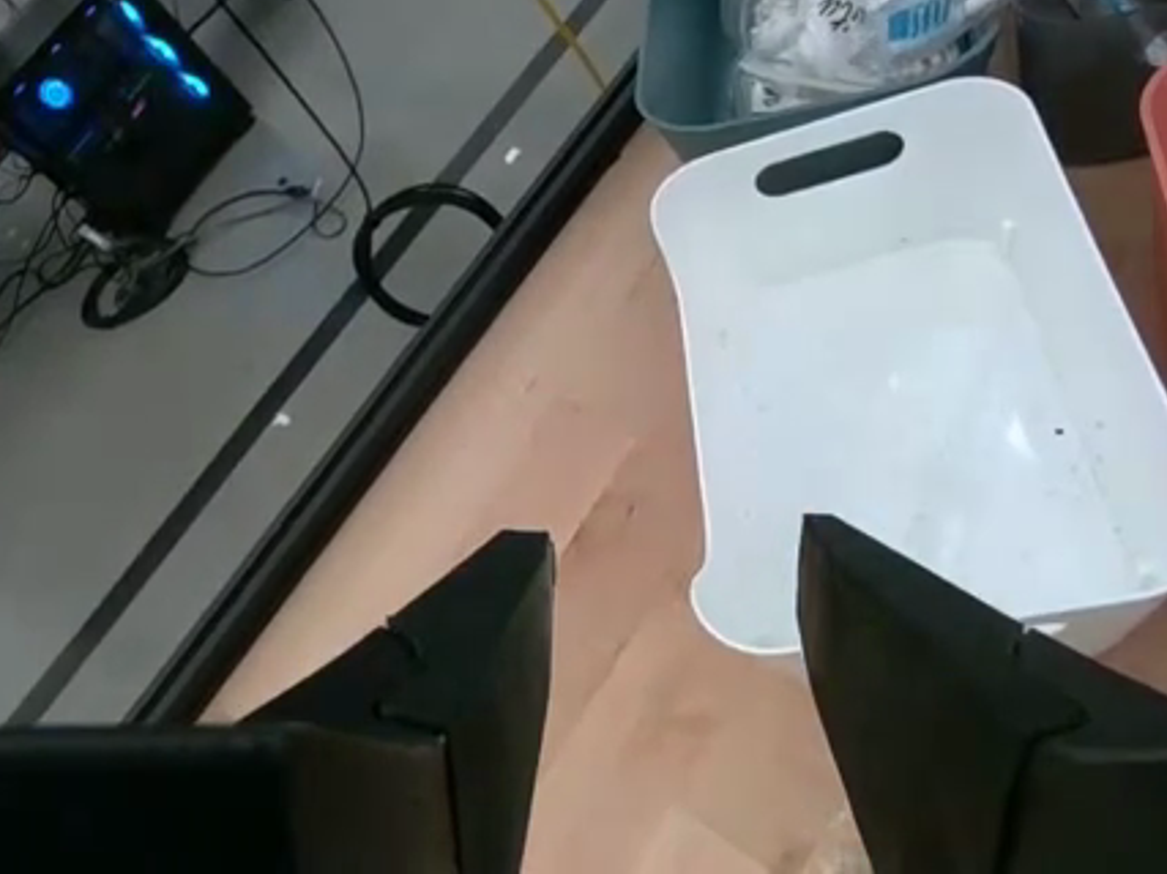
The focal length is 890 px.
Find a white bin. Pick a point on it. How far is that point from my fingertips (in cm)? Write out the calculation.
Where the fingertips would meet: pixel (671, 545), depth ≈ 11.0 cm
White bin: pixel (938, 411), depth ≈ 33.7 cm
Ahead = object depth − fingertip depth = 33.7 − 11.0 = 22.7 cm
Right of the fingertips ≈ 12.3 cm
Down from the fingertips ≈ -1.1 cm
Straight-line distance = √(ahead² + right² + down²) = √(22.7² + 12.3² + (-1.1)²) = 25.8 cm
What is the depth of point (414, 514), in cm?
41.3
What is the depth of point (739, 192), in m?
0.359
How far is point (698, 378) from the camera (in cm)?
32.8
